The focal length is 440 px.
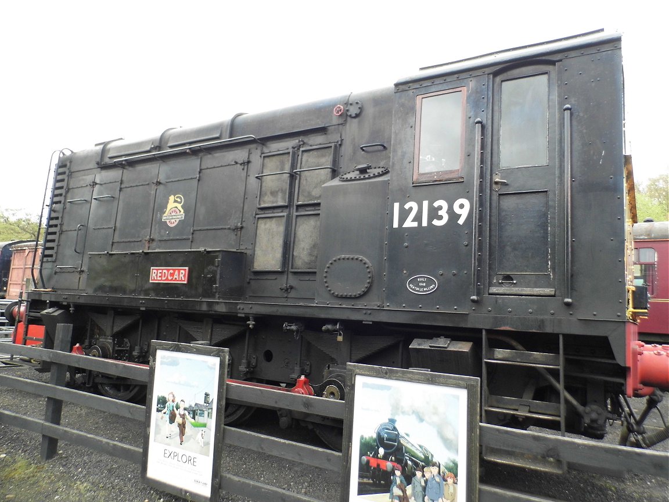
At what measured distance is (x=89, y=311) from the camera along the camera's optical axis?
661 cm

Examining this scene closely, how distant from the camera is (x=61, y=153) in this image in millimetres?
7938

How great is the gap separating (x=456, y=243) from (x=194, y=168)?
4125mm

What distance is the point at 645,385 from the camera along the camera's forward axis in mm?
3332

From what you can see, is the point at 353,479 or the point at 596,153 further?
the point at 596,153

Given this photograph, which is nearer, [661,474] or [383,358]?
[661,474]

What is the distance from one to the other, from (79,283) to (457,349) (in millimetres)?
6211

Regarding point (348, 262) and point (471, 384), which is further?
point (348, 262)

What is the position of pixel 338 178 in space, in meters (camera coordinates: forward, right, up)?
(4.65, 0.04, 0.77)

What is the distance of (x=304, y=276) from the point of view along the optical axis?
4941 millimetres

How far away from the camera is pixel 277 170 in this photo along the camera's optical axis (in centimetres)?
555

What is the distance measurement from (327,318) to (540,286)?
81.3 inches

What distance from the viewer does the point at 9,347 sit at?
4582 mm

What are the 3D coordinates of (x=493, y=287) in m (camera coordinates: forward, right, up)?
(3.48, 1.27, -0.29)

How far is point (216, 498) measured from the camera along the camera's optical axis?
10.0ft

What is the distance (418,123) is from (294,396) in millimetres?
2609

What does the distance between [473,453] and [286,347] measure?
9.69ft

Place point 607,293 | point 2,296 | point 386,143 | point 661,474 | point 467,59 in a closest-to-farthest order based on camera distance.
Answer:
point 661,474
point 607,293
point 467,59
point 386,143
point 2,296

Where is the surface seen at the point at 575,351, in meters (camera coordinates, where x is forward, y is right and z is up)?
(3.43, 1.88, -0.79)

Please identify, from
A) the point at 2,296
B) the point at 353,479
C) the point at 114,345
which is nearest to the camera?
the point at 353,479

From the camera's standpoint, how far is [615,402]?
3580 millimetres

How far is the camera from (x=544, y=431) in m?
5.64

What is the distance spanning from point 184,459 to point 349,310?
1771 mm
